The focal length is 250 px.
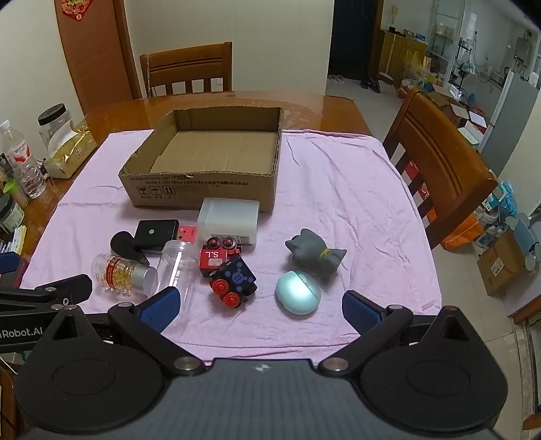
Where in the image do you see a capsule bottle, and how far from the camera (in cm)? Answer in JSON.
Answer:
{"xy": [122, 273], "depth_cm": 28.7}

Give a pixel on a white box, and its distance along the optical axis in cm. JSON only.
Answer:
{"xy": [229, 218], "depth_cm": 34.3}

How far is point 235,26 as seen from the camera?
156.6 centimetres

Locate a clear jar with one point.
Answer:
(176,267)

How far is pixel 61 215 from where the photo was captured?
403 millimetres

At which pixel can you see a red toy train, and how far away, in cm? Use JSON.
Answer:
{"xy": [216, 256], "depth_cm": 32.1}

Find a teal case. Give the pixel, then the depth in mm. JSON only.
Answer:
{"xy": [298, 293], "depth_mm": 296}

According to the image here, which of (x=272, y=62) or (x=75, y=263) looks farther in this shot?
(x=272, y=62)

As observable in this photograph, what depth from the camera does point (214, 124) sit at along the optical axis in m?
0.53

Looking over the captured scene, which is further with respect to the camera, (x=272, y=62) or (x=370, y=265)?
(x=272, y=62)

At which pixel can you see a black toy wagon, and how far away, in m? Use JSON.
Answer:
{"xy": [233, 283], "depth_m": 0.288}

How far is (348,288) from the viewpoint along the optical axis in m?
0.32

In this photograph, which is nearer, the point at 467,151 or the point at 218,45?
the point at 467,151

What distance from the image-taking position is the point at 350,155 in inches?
19.38

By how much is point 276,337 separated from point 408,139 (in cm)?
58.7

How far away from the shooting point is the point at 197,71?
2.807 feet

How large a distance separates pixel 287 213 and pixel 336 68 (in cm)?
374.1

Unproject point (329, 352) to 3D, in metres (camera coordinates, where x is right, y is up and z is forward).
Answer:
(0.081, -0.142, 0.269)

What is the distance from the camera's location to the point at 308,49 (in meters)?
1.71

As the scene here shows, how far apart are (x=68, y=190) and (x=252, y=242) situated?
45.6cm

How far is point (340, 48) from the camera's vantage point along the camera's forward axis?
2.92 metres

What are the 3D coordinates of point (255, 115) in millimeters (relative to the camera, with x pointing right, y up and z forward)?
(-14, 255, 509)

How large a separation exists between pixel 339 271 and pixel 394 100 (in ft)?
10.96
